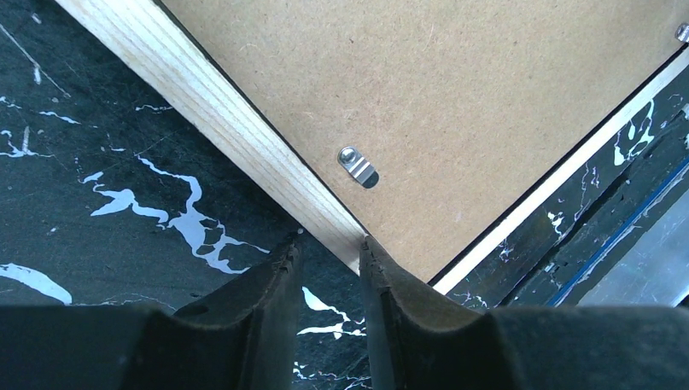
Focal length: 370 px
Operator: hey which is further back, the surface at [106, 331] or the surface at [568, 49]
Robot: The surface at [568, 49]
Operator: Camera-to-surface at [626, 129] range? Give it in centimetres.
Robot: Roughly 25.4 cm
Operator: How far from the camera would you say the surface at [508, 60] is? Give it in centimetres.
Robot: Roughly 14.6 cm
